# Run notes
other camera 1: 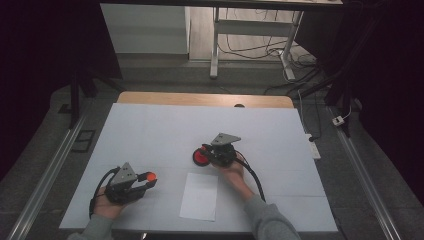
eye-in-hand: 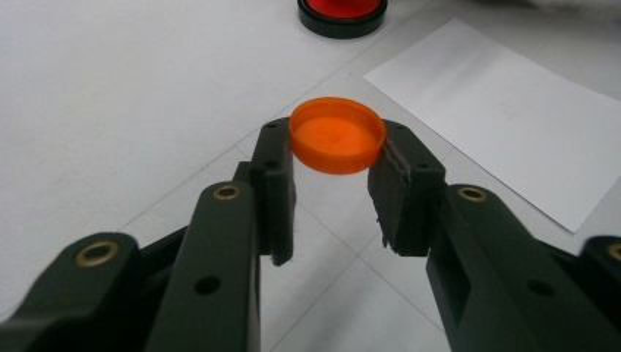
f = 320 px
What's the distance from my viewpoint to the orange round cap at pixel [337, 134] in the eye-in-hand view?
About 10.5 cm

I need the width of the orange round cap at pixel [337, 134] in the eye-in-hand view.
About 3.0 cm

